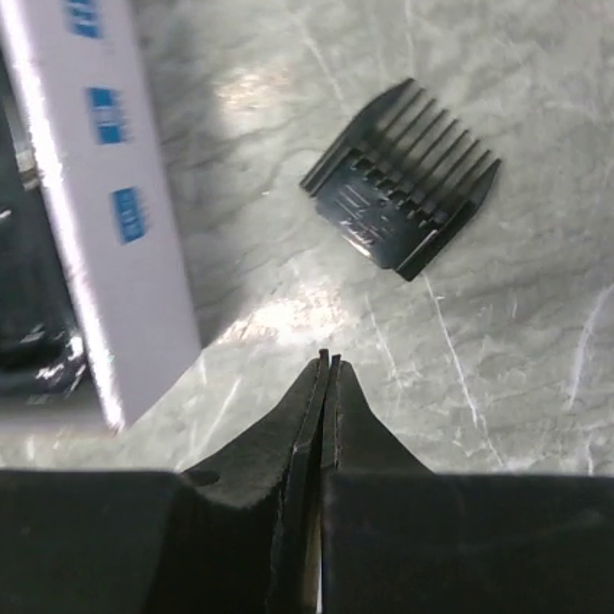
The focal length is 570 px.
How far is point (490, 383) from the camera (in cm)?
21.0
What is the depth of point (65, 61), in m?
0.15
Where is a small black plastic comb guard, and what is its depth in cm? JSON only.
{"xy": [403, 180], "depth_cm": 18.5}
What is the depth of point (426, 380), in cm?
21.3
